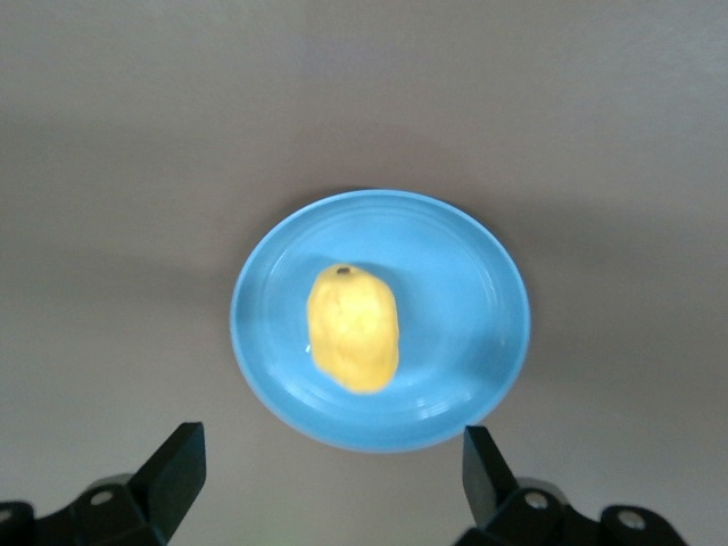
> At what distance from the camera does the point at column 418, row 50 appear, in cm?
Approximately 24.7 cm
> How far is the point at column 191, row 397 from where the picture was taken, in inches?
Approximately 13.7 in
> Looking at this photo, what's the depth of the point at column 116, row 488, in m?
Approximately 0.109 m
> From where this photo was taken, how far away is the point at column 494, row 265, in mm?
Approximately 280 mm
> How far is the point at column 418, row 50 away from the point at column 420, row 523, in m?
Approximately 0.381 m
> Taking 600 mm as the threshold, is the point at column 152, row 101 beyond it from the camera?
No
